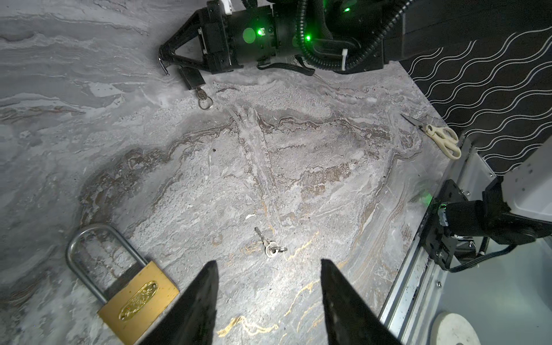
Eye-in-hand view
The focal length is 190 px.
Relative to the gripper's fingertips, the closer of the black lock at pixel [191, 78] and the loose key at pixel [269, 245] is the loose key.
Vertical direction of the black lock at pixel [191, 78] from the brass lock at pixel [139, 299] in the frame: up
As seen in the photo, from the gripper the brass lock at pixel [139, 299] is off to the left.
the on-screen vertical direction for getting the brass lock at pixel [139, 299] to the hanging key at pixel [203, 96] is up
Decreasing the gripper's distance from the hanging key at pixel [203, 96] requires a lateral move to the left.
toward the brass lock at pixel [139, 299], the camera-relative depth direction for the hanging key at pixel [203, 96]: closer
